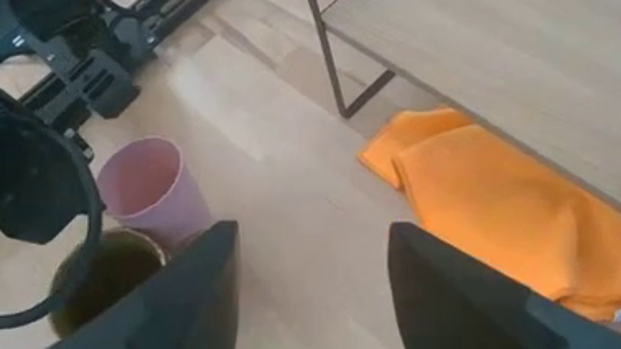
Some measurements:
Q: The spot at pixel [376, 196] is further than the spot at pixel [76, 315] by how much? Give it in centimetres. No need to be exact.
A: 10
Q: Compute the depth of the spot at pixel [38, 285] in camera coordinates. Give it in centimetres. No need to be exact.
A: 56
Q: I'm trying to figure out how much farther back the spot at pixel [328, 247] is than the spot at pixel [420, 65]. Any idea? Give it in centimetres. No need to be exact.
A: 11
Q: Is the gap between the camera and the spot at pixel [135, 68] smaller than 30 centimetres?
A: no
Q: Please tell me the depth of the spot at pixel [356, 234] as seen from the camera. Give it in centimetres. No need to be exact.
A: 51
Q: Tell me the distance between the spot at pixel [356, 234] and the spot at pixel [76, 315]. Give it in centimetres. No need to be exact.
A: 25
